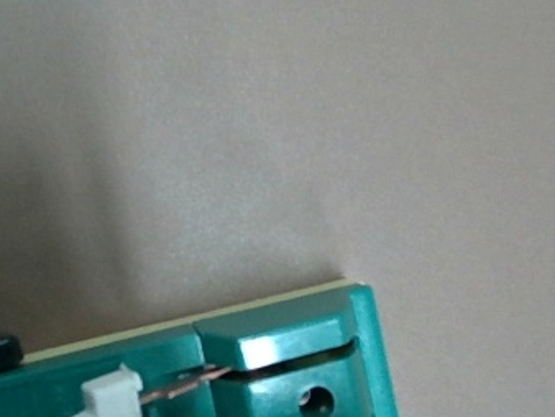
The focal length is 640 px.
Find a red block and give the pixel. I can't tell, because I don't see any red block.
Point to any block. x=304, y=404
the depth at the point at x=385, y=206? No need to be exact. 0.21 metres
